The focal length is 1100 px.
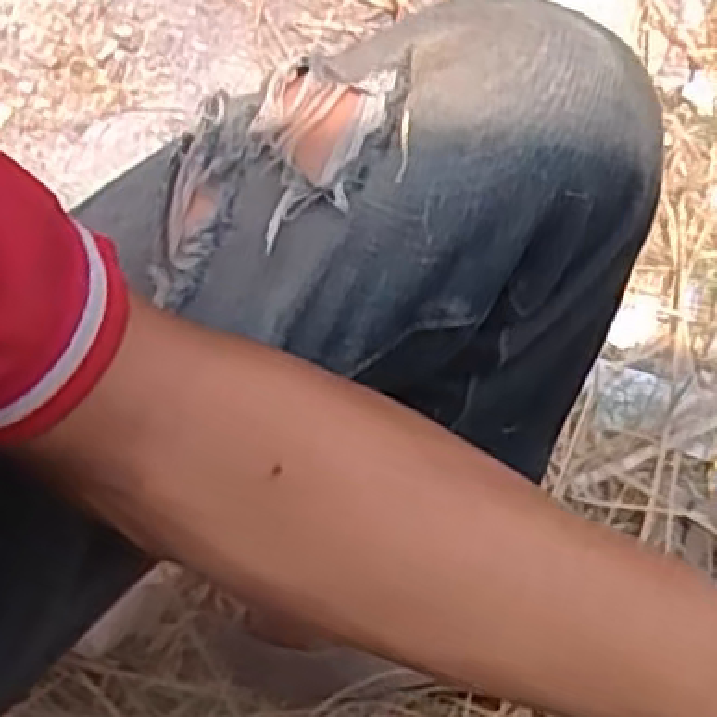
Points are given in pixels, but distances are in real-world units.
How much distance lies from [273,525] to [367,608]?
1.59 inches

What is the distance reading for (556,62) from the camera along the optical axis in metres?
0.390

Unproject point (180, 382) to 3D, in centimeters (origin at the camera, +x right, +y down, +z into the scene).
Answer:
(-5.7, 0.8, 35.9)

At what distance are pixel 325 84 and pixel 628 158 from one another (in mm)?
118

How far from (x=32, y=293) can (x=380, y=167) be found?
13.9cm

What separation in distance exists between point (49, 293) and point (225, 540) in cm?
9.9

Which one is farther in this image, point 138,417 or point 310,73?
point 310,73

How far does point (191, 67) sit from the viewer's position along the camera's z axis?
3.463 ft

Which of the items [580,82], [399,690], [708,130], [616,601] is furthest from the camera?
[708,130]

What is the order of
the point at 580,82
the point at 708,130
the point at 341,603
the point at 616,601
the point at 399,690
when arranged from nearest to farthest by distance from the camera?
the point at 616,601, the point at 341,603, the point at 580,82, the point at 399,690, the point at 708,130

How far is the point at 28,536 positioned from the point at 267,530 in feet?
0.589

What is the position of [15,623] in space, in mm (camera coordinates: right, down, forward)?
(-152, 117, 496)

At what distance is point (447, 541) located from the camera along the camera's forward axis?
0.337 metres

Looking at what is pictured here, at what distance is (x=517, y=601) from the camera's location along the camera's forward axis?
329mm

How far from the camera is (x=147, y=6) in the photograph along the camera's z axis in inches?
42.62

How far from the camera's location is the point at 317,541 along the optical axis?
353 mm

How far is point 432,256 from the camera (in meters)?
0.407

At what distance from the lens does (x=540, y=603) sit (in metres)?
0.327

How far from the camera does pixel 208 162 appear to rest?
1.392ft

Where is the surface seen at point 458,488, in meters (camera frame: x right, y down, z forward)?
(0.031, 0.040, 0.342)

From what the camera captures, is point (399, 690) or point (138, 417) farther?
point (399, 690)

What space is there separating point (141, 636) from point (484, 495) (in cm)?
53.0

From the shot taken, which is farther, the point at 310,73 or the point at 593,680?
the point at 310,73
